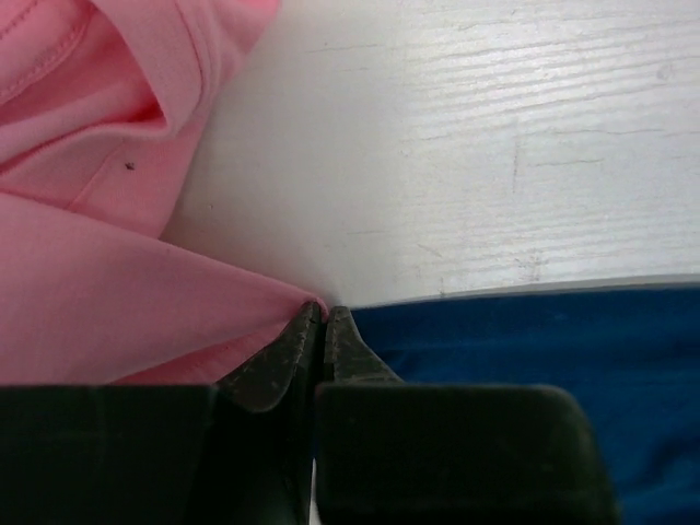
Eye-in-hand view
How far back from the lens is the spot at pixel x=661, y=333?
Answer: 153mm
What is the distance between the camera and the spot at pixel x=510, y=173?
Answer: 136mm
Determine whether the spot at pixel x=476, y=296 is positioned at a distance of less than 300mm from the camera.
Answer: yes
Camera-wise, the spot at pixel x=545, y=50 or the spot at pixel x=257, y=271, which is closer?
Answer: the spot at pixel x=545, y=50
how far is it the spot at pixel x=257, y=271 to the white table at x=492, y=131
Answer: 90mm
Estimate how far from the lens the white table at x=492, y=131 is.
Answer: 132mm
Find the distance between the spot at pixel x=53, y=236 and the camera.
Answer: 131mm
